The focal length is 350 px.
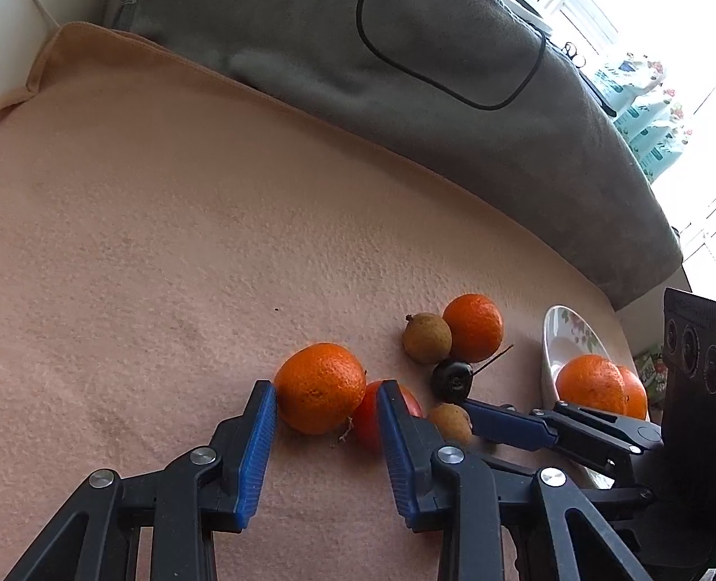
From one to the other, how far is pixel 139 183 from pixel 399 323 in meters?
0.165

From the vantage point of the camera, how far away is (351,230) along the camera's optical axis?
0.220 meters

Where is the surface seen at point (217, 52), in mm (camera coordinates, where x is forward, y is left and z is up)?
(220, 111, 199)

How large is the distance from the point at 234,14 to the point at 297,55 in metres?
0.066

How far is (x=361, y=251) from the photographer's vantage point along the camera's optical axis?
0.214 m

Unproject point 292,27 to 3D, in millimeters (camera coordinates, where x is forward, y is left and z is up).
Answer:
(210, 46, 206)

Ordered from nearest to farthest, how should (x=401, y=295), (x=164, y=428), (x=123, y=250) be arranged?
(x=164, y=428) < (x=123, y=250) < (x=401, y=295)

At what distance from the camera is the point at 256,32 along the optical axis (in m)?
0.213

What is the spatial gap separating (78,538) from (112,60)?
0.946 feet

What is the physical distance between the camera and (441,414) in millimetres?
156

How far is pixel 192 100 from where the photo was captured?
0.209 metres

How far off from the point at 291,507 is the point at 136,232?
0.137 m

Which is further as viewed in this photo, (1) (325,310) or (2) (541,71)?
(2) (541,71)

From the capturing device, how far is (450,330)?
187 millimetres

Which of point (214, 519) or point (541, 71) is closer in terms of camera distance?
point (214, 519)

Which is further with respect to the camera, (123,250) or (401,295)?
(401,295)

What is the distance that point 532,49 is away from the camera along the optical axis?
8.52 inches

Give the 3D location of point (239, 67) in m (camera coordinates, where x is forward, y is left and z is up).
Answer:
(0.230, 0.093, 0.185)

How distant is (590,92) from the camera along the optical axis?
0.818 feet

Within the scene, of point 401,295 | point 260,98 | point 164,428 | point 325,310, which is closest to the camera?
point 164,428

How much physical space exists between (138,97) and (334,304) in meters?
0.205

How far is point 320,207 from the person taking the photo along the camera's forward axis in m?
0.216
